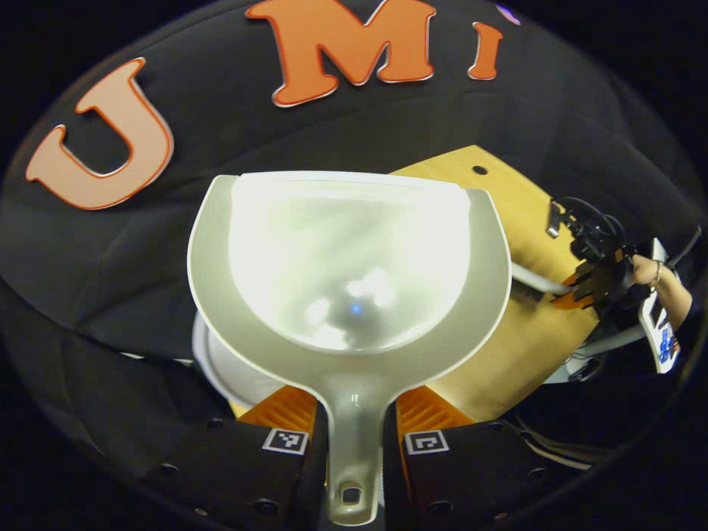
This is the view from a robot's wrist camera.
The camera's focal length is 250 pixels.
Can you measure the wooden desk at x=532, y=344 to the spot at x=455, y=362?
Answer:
My estimate is 35.9 centimetres.
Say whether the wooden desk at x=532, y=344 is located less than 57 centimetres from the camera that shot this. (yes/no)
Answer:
Yes
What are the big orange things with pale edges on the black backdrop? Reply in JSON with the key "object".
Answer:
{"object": "letters"}
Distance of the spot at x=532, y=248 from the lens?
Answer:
Roughly 39.6 centimetres from the viewpoint.
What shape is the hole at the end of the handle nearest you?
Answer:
The hole is roughly rectangular with rounded corners.
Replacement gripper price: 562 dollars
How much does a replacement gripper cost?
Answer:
A replacement gripper costs 562 dollars.
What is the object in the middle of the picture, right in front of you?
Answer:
It is a white dustpan.
